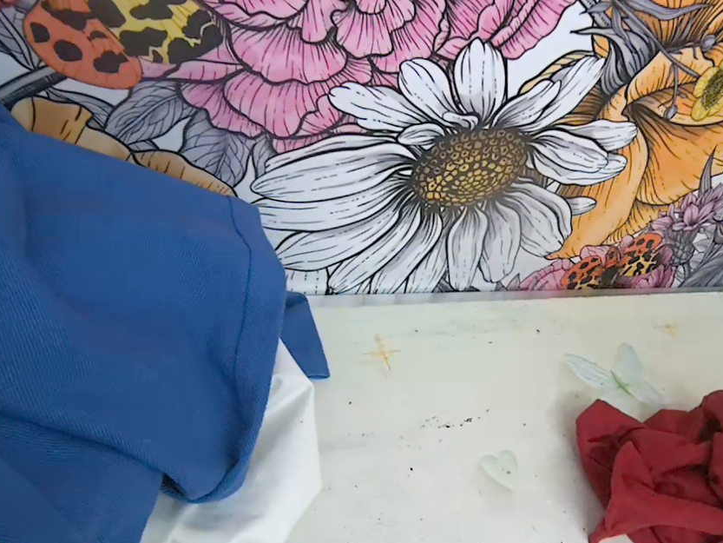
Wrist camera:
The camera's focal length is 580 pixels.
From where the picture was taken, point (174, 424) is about 329mm away.
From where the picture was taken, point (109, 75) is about 402mm away.
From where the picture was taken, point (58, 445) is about 292mm away.
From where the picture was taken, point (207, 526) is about 348mm away.
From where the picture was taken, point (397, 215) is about 522mm away.
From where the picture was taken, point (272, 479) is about 373mm away.
